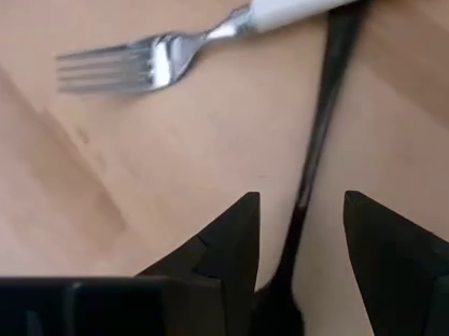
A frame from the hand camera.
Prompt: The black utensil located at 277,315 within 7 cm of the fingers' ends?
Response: yes

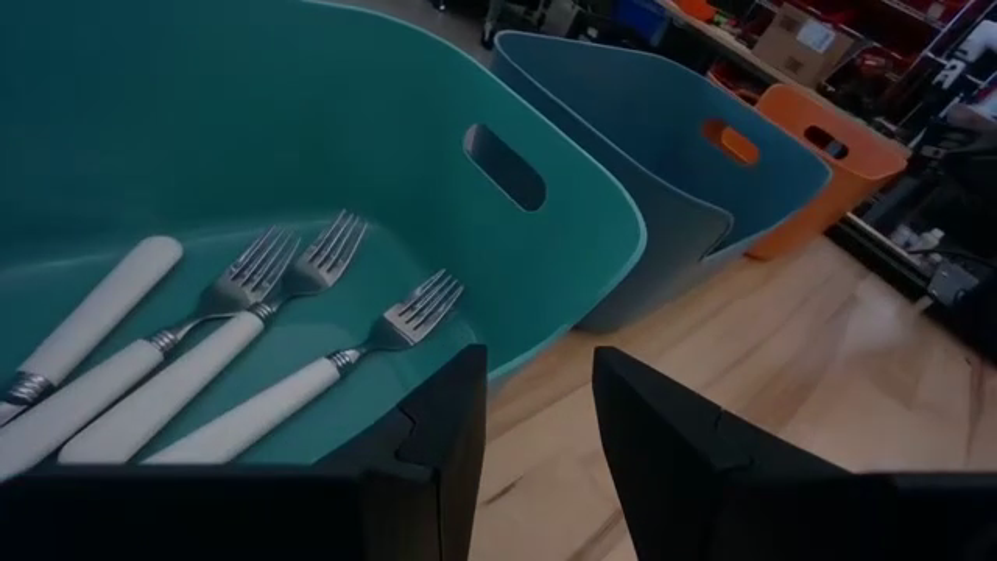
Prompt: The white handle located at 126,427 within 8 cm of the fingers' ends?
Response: no

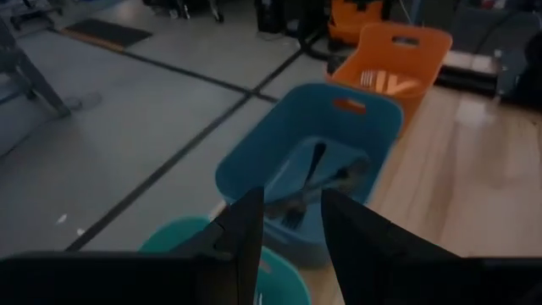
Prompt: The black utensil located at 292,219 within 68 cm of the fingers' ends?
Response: yes

